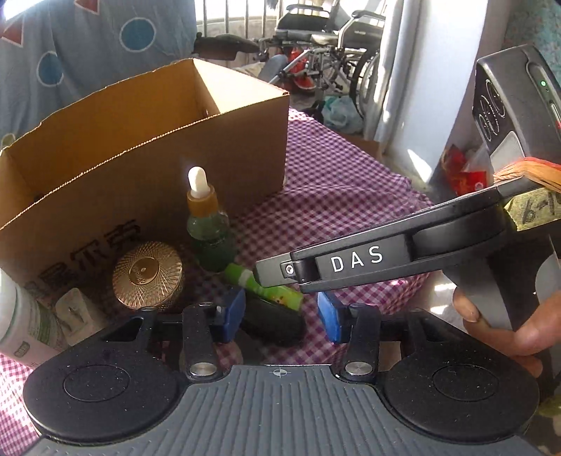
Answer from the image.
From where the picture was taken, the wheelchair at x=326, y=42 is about 90.0 centimetres away.
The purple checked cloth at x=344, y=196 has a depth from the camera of 26.2 centimetres.
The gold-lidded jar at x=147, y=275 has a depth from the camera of 15.6 centimetres.
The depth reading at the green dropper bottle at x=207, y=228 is 17.0 centimetres.
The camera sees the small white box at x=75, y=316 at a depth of 12.7 centimetres.
